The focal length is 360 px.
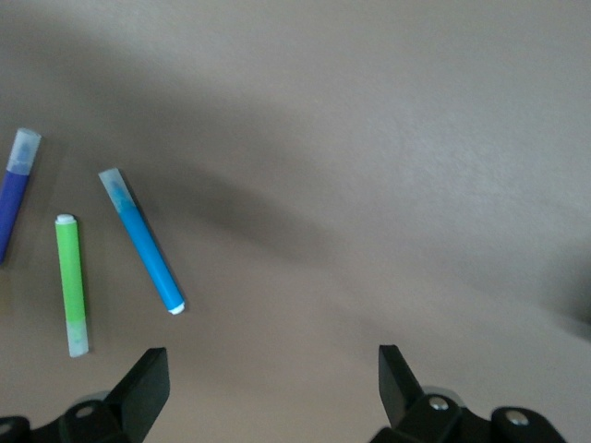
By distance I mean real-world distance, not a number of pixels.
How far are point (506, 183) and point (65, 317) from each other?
398mm

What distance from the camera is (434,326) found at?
0.305 meters

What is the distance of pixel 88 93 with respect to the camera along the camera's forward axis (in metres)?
0.278

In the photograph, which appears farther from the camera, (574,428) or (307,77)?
(574,428)

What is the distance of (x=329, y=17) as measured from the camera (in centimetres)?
25.5

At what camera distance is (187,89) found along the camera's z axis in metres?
0.273

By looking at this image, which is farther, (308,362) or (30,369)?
(30,369)

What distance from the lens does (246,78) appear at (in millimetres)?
268

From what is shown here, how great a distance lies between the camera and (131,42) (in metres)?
0.267

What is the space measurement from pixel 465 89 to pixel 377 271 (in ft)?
0.505

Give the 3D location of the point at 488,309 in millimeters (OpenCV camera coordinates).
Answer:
(161, 73, 298)

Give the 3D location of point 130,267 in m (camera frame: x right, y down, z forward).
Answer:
(-0.146, 0.039, 0.311)

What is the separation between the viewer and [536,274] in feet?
0.946

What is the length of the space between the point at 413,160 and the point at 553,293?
16.3cm

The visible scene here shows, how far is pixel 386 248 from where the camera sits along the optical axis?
0.957 ft

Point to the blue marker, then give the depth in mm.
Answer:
(143, 254), 293 mm

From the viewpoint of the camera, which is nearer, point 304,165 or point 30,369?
point 304,165

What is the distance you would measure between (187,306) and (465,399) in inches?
10.36
